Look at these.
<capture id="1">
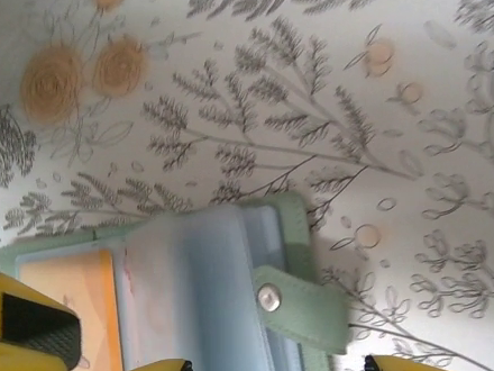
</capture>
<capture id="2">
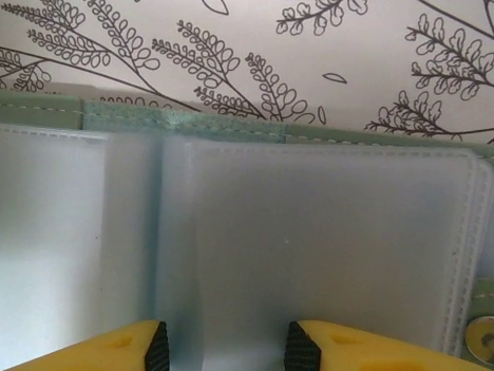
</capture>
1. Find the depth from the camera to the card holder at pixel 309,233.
8.2 cm
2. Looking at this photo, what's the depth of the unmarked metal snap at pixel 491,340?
8.4 cm
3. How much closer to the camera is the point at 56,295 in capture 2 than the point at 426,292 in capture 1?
6.1 cm
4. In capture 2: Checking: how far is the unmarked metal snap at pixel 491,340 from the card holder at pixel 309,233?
4.3 cm
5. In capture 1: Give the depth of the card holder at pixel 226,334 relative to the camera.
16.8 cm
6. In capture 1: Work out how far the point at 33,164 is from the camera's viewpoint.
22.9 cm
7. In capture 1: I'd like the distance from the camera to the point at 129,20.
21.3 cm
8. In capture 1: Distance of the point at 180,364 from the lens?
8.4 cm
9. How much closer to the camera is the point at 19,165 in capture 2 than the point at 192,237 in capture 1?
9.2 cm
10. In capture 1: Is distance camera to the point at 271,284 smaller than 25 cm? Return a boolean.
true
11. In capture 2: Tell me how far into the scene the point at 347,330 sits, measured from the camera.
8.2 cm
